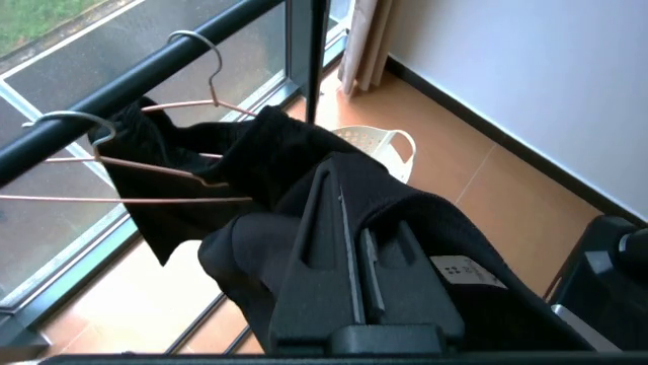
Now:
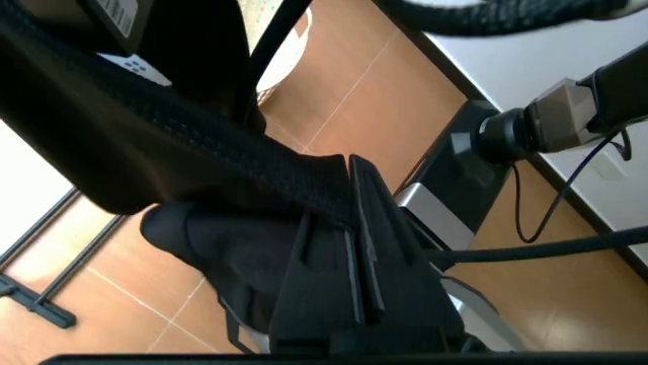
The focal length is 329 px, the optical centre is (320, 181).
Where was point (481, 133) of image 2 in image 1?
[621, 251]
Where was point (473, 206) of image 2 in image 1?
[631, 332]
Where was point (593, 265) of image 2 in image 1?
out of view
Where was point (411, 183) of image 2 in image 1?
[551, 304]
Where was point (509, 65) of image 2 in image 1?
[636, 167]
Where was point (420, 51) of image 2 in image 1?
[524, 161]
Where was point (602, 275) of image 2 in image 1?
out of view
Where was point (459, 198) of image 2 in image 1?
[612, 322]
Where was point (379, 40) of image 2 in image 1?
[479, 155]
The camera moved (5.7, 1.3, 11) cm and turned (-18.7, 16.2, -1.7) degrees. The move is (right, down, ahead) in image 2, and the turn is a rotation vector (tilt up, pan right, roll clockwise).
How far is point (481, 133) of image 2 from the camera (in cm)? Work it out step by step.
Match in image 1: (621, 251)
Lens distortion: too large to triangulate
Depth ≈ 54.1 cm
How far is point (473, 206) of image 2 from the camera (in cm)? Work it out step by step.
Match in image 1: (631, 332)
Lens distortion: too large to triangulate
Depth ≈ 55.1 cm
